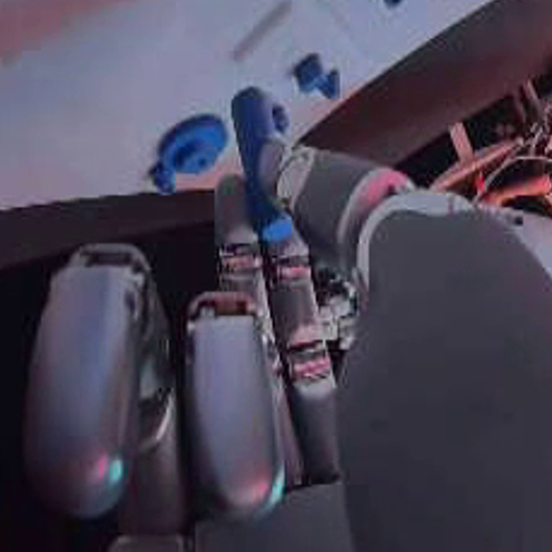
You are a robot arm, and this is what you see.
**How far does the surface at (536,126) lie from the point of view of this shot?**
96.6 centimeters

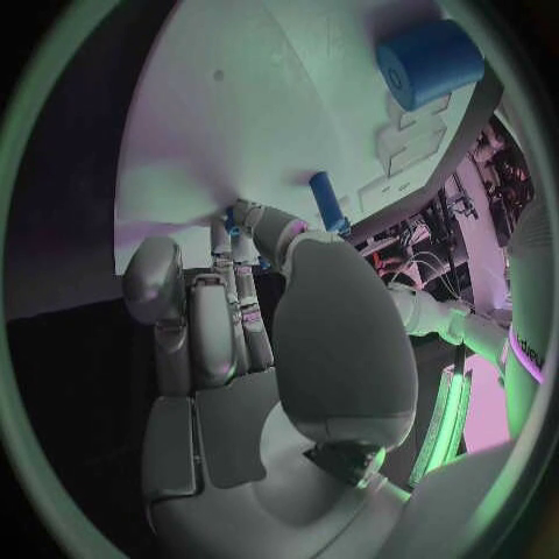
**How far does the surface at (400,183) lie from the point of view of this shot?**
17.6 centimeters

